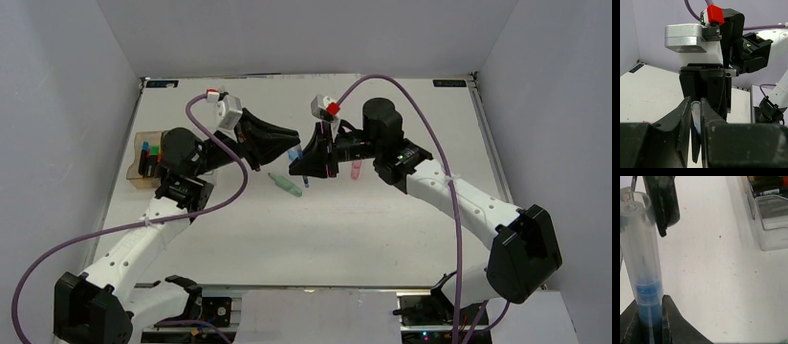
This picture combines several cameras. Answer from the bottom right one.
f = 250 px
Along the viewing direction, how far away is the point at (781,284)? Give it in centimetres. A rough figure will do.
Estimated at 45 cm.

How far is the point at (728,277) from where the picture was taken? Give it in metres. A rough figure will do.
Looks like 0.46 m.

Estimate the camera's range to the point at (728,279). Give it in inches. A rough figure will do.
18 in, roughly.

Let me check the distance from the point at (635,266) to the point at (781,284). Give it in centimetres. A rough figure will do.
Looks like 40 cm.

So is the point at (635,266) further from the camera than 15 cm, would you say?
No

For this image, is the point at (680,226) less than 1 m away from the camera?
Yes

